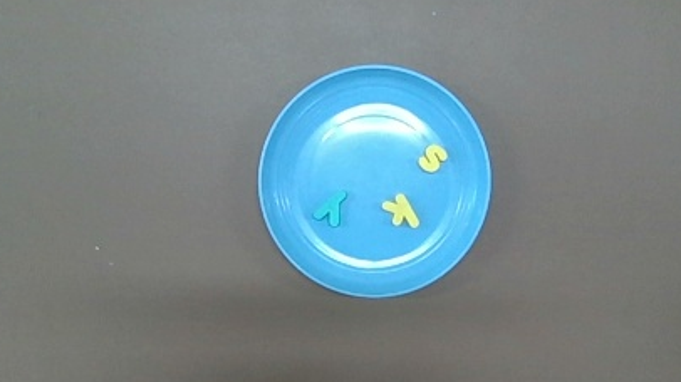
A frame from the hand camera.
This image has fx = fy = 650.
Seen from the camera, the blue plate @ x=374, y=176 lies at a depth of 0.569 meters.
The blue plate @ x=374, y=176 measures 0.197 meters across.
